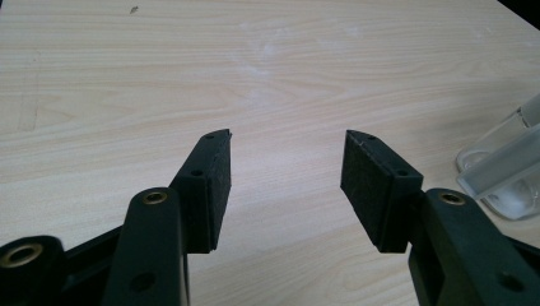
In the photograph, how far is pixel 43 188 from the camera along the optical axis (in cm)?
16.9

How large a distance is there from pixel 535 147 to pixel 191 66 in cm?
26.5

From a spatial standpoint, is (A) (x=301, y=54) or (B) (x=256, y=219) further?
(A) (x=301, y=54)

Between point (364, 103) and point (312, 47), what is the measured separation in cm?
9.4

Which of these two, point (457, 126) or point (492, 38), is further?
point (492, 38)

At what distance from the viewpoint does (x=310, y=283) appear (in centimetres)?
17.1

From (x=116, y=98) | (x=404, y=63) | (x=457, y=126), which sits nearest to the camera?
(x=116, y=98)

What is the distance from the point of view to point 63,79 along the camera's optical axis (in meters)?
0.219

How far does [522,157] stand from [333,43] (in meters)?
0.226

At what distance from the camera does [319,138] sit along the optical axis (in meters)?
0.241

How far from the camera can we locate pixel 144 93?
22.8 centimetres

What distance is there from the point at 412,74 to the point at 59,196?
365 mm

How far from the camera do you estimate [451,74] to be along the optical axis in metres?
0.354

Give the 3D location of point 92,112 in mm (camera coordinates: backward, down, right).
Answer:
(-208, -31, -135)

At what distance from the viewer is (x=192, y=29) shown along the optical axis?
29.1 cm

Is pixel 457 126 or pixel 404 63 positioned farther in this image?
pixel 404 63

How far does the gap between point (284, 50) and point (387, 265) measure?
233mm

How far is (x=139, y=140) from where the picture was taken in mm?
202

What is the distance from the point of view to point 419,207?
0.259 feet

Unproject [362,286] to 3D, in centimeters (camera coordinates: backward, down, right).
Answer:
(-17.7, 8.5, 5.9)

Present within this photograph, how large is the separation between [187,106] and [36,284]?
192 millimetres

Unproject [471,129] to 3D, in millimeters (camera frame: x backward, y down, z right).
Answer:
(-296, -26, 218)

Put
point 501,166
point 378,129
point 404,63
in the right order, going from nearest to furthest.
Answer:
point 501,166
point 378,129
point 404,63
